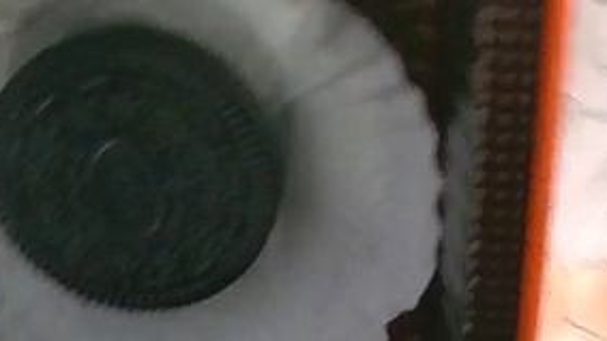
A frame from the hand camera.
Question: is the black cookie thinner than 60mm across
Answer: yes

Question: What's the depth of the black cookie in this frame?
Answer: 136mm

